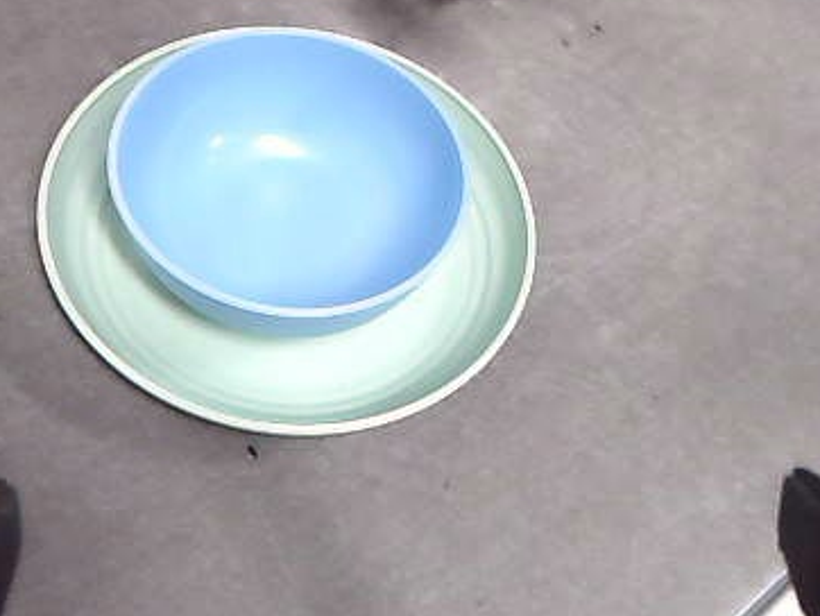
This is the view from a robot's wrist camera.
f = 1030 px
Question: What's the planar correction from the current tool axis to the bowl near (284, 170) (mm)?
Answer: 53 to the left, 50 down

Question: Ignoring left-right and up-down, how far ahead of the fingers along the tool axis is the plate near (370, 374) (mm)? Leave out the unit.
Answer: 252

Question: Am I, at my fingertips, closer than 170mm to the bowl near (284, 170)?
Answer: No.

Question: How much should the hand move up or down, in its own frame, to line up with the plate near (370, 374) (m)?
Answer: 0.112 down

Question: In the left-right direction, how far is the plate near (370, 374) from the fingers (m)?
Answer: 0.014 to the left

